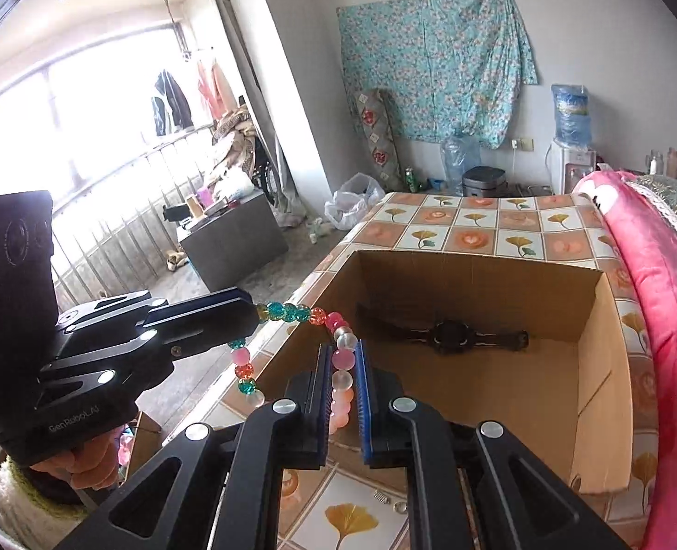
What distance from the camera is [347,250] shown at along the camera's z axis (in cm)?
57.9

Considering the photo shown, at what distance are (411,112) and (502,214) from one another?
153.5 cm

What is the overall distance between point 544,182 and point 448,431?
2.121m

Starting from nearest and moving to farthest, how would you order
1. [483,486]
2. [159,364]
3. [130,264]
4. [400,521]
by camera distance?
[483,486] → [159,364] → [400,521] → [130,264]

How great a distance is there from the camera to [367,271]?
0.378 metres

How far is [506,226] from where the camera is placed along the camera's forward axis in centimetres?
50.7

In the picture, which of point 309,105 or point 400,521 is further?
point 309,105

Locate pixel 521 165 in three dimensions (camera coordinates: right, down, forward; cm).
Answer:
(123.5, -75.6, 154.3)

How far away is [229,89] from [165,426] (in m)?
2.472

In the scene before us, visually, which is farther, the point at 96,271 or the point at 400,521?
the point at 96,271

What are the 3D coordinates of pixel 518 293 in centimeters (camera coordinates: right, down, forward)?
(21.0, 2.1, 28.4)

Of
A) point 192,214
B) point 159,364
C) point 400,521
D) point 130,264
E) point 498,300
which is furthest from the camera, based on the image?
point 130,264

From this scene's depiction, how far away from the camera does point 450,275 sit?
323 millimetres

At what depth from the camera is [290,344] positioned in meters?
0.266

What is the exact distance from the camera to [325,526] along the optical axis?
0.632 ft

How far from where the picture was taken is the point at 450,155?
162.4 centimetres

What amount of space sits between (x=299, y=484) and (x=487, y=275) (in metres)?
0.310

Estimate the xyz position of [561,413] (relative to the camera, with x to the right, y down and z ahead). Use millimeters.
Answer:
(232, 142, 202)

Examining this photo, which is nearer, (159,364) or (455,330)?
(159,364)

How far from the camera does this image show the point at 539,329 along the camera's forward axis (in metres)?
0.285

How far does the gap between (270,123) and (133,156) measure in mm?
1283

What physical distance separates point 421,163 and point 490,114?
643 millimetres

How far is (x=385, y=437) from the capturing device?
0.230ft
